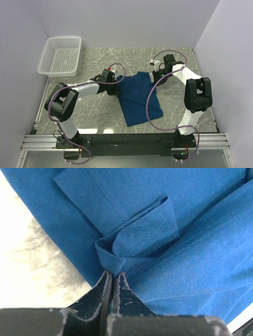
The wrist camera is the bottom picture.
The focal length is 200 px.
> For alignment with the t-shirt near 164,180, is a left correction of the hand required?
no
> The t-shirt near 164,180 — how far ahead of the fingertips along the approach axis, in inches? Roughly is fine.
2
